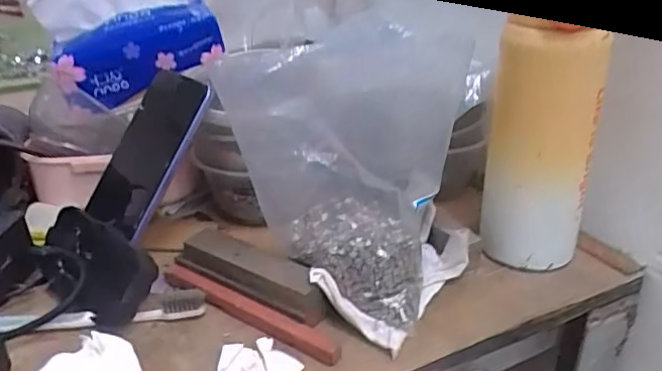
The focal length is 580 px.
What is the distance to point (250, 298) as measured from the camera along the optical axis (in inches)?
15.05

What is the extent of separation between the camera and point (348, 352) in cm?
35.3

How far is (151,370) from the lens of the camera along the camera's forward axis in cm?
34.2

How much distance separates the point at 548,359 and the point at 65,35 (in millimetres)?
500

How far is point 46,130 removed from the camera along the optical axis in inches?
19.04

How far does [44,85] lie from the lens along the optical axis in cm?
50.0

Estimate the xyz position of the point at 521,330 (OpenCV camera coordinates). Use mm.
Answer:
(123, 94, 373)

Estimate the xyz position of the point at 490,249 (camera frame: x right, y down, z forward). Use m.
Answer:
(0.119, 0.048, 0.431)

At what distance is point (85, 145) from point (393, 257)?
0.937 ft

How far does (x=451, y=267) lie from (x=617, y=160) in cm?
14.4

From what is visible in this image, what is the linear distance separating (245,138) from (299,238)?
93mm

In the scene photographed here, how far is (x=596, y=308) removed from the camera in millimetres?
403

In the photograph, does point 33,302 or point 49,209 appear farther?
point 49,209

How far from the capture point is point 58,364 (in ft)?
1.043

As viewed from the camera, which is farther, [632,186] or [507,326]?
[632,186]

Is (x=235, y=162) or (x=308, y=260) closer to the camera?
(x=308, y=260)

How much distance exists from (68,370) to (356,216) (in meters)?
0.214

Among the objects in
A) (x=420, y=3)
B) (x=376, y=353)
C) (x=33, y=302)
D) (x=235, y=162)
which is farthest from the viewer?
(x=420, y=3)

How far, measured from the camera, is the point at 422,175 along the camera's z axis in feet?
1.381

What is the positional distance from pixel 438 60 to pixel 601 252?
0.377m

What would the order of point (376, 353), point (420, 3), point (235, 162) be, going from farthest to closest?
point (420, 3)
point (235, 162)
point (376, 353)

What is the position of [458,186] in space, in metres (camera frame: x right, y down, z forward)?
(0.114, 0.000, 0.516)

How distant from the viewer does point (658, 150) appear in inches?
15.63
